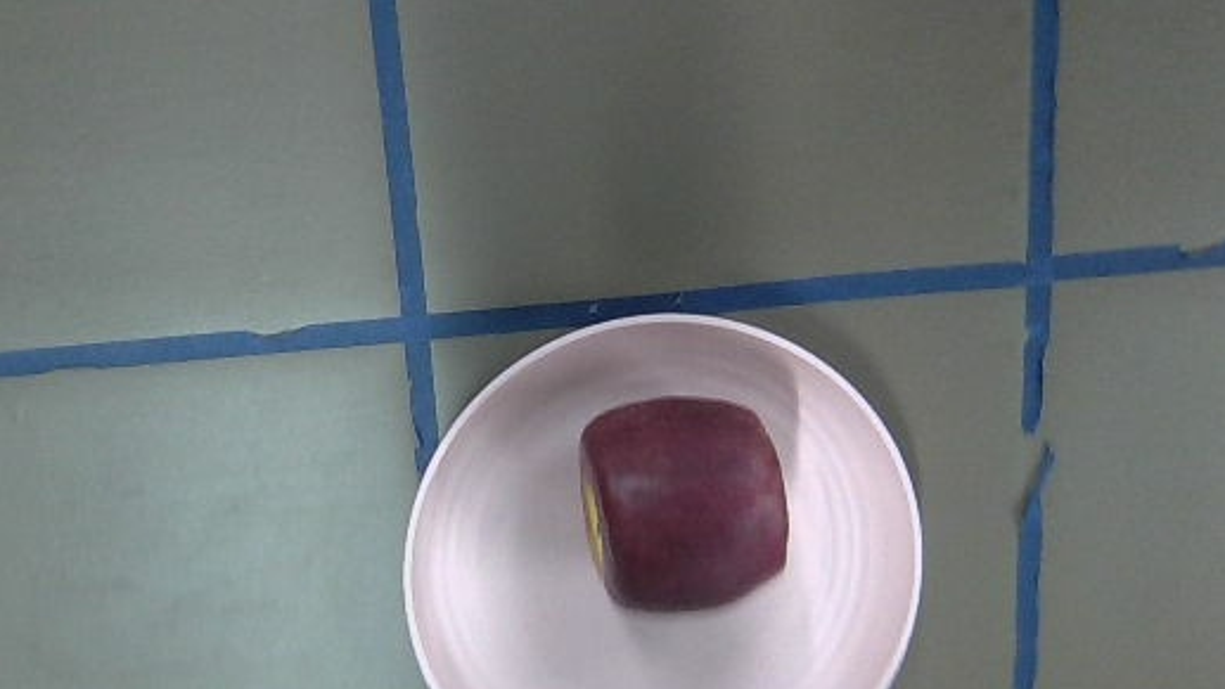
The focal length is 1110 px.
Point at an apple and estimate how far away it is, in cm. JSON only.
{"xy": [683, 484], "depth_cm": 36.7}
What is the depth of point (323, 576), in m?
0.455
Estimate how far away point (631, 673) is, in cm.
46.1
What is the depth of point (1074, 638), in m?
0.465
